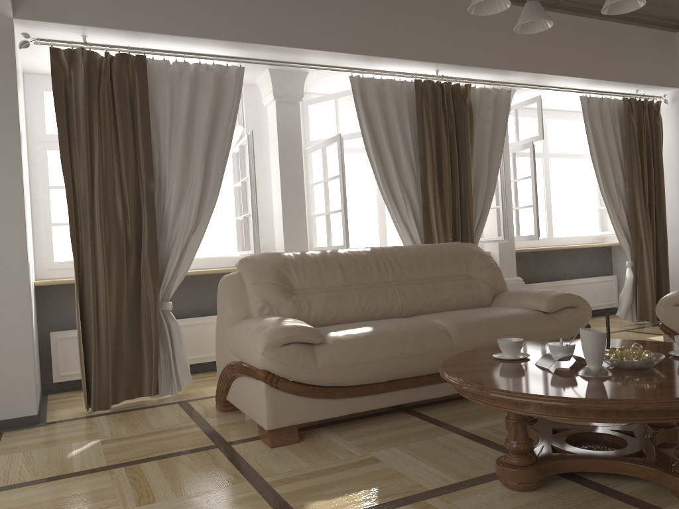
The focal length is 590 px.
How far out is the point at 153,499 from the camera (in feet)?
7.15

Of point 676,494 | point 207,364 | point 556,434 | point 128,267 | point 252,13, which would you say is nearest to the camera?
point 676,494

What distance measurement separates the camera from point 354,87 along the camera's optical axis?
4452mm

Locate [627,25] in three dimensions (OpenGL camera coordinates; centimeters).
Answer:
(271, 215, -553)

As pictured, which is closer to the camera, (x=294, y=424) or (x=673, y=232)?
(x=294, y=424)

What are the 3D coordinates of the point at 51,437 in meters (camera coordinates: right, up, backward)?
(-1.50, -0.95, -3.06)

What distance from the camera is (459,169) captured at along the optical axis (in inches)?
189

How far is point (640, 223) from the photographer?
18.5 feet

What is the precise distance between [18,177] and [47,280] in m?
1.15

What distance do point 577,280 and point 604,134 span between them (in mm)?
1564

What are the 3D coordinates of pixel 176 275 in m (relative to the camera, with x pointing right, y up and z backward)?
(-1.08, -0.14, -3.89)

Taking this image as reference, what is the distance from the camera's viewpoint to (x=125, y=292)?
12.0 feet

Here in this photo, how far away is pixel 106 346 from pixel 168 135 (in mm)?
1394

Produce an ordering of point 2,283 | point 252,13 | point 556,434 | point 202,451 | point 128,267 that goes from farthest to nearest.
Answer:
point 252,13
point 128,267
point 2,283
point 202,451
point 556,434

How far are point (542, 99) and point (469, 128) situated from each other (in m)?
1.60

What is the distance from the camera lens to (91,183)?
3601mm

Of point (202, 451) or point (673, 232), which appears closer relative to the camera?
point (202, 451)

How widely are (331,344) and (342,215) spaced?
189 cm

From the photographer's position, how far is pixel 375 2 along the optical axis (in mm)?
4342

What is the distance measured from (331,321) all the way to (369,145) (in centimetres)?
167

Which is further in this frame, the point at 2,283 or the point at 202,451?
the point at 2,283

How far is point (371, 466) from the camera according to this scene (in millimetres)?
2377

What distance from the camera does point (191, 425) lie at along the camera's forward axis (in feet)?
10.3
